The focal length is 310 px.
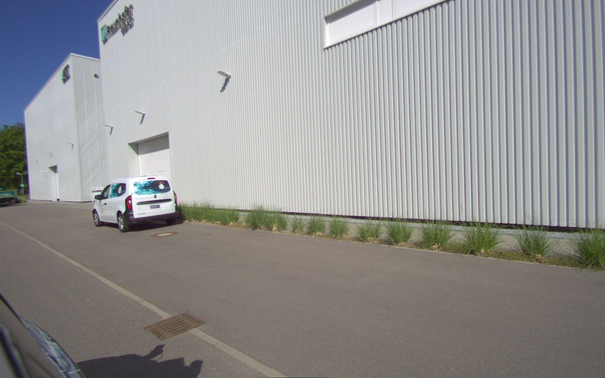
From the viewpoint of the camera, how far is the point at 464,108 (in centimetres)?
769

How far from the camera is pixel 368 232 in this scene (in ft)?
22.5

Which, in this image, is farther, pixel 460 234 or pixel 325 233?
pixel 325 233

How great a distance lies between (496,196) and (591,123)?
7.09 ft

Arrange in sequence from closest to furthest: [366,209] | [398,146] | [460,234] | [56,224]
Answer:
1. [460,234]
2. [398,146]
3. [366,209]
4. [56,224]

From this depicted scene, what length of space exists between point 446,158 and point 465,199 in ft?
3.56

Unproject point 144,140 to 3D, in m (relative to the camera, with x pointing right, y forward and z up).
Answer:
(-9.97, 20.46, 3.00)

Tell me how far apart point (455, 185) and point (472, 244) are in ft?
9.05

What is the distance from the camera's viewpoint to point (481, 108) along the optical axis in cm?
741

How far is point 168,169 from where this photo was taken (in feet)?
64.6

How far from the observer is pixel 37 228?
13.5 metres

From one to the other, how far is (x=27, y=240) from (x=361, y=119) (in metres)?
11.4

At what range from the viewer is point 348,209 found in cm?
1007

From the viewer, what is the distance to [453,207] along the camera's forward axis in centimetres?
794

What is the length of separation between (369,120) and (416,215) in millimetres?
3012

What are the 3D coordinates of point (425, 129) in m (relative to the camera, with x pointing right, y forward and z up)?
(3.37, 8.32, 1.50)

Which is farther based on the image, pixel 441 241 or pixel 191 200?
pixel 191 200

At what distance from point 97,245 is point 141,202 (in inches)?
78.1

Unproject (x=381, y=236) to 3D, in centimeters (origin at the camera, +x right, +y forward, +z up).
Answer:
(180, 681, -102)

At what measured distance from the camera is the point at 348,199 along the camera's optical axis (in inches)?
396

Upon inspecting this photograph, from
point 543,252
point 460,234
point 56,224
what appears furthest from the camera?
point 56,224

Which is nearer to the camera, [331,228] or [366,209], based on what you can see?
[331,228]

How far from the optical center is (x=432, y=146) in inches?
324
